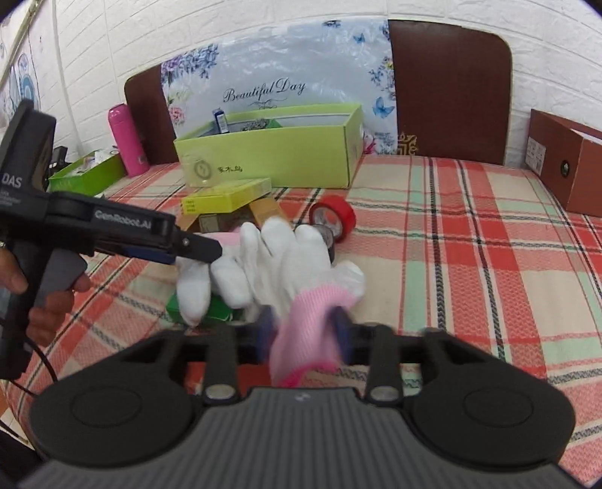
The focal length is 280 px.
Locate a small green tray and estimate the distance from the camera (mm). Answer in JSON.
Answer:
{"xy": [88, 173], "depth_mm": 524}

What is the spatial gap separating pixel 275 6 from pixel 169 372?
566 millimetres

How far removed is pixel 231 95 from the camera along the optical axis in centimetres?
49.0

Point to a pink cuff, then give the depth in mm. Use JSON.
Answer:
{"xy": [312, 323], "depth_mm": 126}

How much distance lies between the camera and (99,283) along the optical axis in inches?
11.24

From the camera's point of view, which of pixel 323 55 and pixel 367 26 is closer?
pixel 367 26

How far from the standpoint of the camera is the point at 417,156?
1.431 feet

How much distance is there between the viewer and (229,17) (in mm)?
405

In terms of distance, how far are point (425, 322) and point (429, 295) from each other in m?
0.029

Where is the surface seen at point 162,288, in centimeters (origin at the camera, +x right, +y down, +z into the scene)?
(-14.8, 4.6, 26.8)

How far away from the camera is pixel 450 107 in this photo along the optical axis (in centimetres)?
38.3

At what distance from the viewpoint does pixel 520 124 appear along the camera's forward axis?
0.355m

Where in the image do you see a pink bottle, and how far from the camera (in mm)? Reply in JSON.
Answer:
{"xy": [126, 139], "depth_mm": 567}

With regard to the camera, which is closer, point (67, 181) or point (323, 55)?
point (323, 55)

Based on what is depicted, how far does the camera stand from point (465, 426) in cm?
4.0

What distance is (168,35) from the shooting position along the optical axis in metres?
0.447

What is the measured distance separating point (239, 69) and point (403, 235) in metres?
0.430

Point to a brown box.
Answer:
(564, 162)

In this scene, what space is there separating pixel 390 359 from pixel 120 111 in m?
0.745

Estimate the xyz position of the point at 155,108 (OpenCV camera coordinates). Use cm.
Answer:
(-35.8, -33.2, 55.6)

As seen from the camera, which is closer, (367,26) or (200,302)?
(200,302)

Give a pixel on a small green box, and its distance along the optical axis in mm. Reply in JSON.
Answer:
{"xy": [216, 312], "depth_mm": 208}
